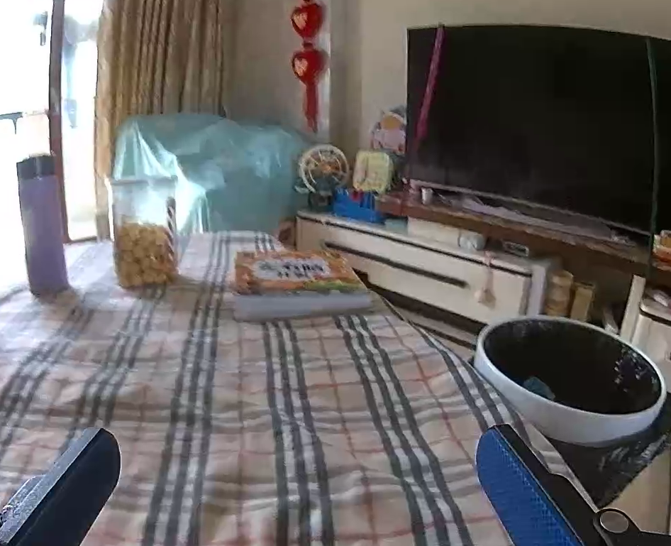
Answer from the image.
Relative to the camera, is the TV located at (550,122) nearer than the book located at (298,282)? No
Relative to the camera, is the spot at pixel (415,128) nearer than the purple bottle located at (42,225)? No
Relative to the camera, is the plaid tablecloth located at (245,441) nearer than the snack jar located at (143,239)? Yes
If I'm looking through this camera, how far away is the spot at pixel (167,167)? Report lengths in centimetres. Its depth is about 201 cm.
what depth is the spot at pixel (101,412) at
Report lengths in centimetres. About 29 cm.
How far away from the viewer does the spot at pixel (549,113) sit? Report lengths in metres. It's about 1.39 m away.
